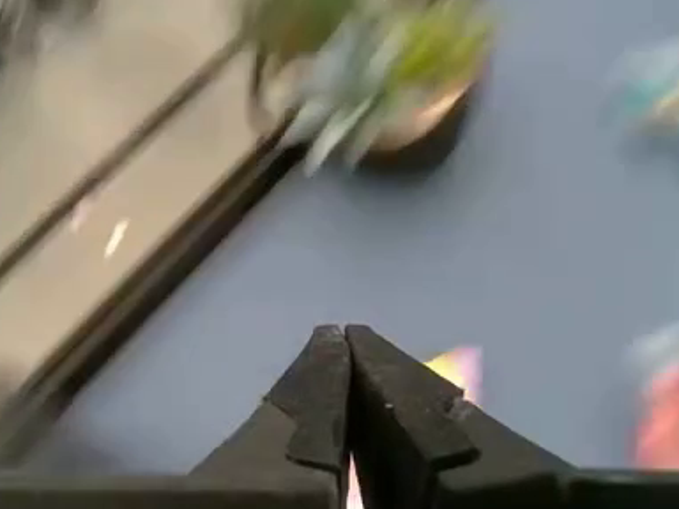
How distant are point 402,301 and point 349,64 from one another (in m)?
0.12

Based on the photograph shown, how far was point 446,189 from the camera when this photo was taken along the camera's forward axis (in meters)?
0.33

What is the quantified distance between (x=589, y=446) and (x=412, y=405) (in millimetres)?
205

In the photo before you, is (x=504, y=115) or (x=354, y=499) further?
(x=504, y=115)

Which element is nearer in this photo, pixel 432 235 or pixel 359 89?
pixel 359 89

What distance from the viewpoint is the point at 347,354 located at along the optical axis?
90mm

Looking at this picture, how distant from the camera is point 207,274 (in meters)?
0.33

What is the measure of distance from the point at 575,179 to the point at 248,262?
7.22 inches

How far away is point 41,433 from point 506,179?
280mm

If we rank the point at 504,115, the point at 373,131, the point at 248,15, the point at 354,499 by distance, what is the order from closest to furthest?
1. the point at 354,499
2. the point at 373,131
3. the point at 248,15
4. the point at 504,115

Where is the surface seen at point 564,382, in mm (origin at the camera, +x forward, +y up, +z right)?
(262, -57, 99)

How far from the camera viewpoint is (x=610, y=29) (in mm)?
373

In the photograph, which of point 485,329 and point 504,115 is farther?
point 504,115

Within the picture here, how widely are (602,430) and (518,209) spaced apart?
11.9cm

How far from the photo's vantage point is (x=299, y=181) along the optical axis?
0.35 meters

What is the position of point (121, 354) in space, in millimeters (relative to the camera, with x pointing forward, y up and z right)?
(307, -55, -121)

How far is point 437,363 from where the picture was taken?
0.899 ft

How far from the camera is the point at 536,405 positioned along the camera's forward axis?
10.15 inches

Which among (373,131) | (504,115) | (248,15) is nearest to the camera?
(373,131)

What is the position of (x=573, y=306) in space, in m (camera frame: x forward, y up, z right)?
(0.280, -0.025, 0.110)

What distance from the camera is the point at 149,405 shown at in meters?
0.29

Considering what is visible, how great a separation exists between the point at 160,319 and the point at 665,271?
25.7 cm

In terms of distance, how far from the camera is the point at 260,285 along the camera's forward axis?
316 mm
